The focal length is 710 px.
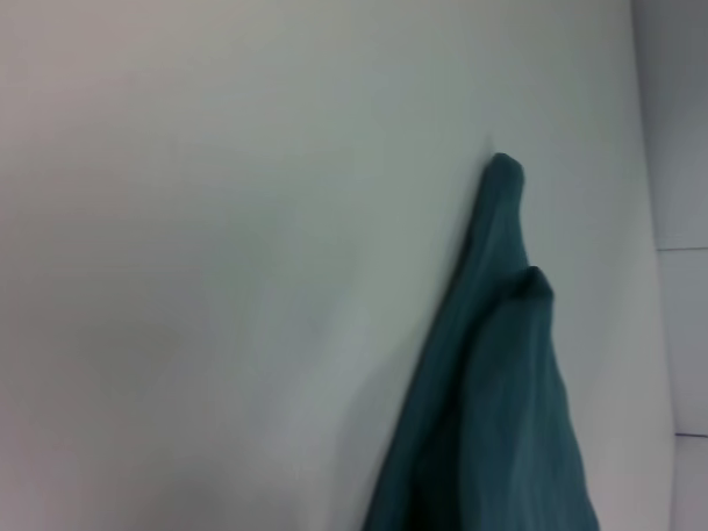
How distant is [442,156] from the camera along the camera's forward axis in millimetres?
289

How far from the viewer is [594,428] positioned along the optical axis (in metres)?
0.56

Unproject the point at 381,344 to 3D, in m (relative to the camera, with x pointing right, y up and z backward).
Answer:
(0.009, -0.026, -0.233)

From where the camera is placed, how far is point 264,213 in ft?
0.58

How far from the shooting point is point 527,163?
0.41m

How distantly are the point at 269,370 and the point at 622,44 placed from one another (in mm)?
719

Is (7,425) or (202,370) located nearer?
(7,425)

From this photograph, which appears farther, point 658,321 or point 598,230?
point 658,321

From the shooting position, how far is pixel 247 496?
0.17 m

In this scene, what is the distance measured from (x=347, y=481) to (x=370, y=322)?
0.05 m

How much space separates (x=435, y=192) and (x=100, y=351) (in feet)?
0.58

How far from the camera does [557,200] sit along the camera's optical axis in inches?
18.81

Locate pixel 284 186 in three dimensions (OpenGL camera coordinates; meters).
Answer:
(-0.018, 0.021, -0.185)

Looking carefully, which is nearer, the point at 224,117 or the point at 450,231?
the point at 224,117

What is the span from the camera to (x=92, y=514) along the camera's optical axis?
126 mm

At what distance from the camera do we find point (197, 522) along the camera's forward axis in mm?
151

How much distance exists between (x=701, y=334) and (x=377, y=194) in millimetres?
958

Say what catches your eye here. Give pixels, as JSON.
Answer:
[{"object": "shirt", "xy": [502, 397]}]
